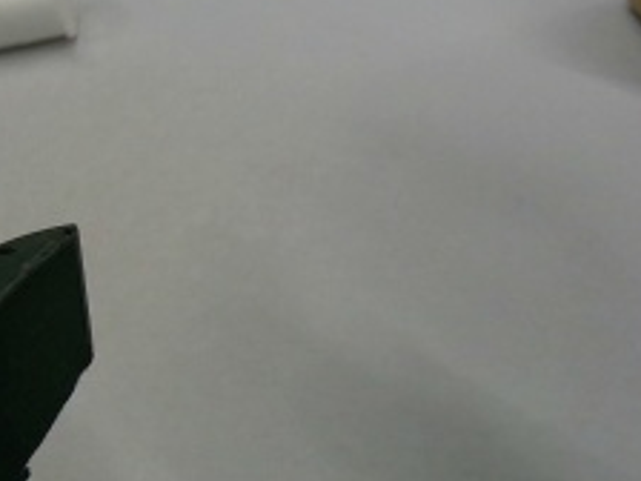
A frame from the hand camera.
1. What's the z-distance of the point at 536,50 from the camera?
The point at 536,50 sits about 20.3cm away.
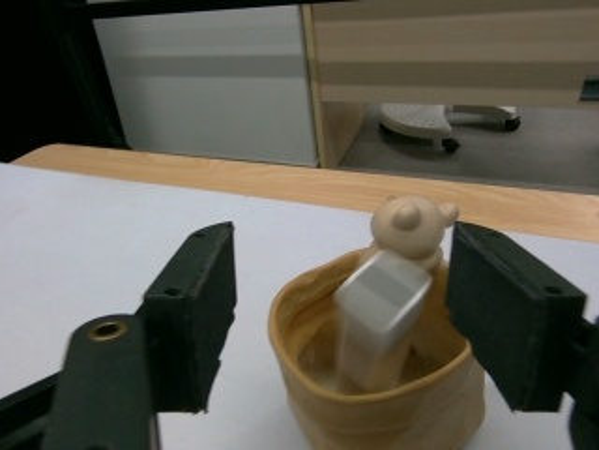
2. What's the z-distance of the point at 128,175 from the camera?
The point at 128,175 sits about 47.6cm away.
